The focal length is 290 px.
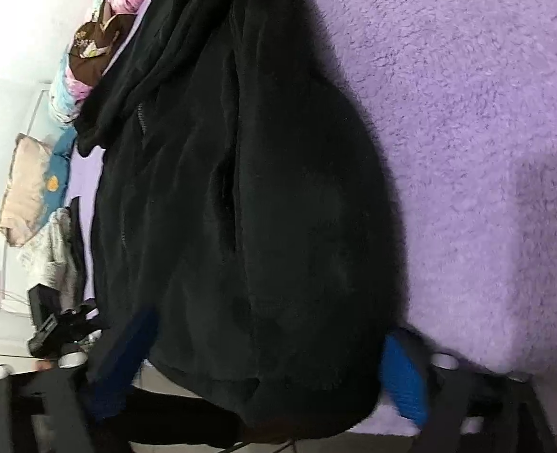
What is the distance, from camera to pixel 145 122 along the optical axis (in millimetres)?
266

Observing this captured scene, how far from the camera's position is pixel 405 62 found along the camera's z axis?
0.090 m

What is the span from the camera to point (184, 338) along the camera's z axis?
165 millimetres

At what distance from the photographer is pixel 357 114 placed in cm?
10.7

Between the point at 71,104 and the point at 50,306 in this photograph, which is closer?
the point at 50,306

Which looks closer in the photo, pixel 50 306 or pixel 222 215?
pixel 222 215

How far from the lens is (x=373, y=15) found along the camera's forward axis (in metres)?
0.098

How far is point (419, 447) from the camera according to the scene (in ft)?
0.139

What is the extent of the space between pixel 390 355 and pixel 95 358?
0.092m

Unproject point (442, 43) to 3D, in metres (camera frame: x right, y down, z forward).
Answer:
(0.059, -0.063, 0.077)

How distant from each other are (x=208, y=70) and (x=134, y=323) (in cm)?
17.6

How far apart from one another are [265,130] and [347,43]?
57 millimetres

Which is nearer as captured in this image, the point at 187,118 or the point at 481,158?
the point at 481,158

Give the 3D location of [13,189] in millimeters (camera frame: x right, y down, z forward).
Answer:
(-1443, -215, 1118)

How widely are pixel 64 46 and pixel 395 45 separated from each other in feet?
6.409

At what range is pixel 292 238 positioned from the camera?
3.96 inches

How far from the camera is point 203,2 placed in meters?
0.169

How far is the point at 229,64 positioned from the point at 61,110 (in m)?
1.662

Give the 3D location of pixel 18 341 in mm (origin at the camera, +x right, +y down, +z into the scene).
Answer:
(-1469, 657, 1093)

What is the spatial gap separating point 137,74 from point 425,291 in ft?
1.186

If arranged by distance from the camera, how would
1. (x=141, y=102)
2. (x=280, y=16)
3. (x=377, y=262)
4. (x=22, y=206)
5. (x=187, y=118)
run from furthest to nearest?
(x=22, y=206)
(x=141, y=102)
(x=187, y=118)
(x=280, y=16)
(x=377, y=262)

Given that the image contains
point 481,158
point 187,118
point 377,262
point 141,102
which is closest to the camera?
point 481,158

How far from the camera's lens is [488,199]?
7.1 cm
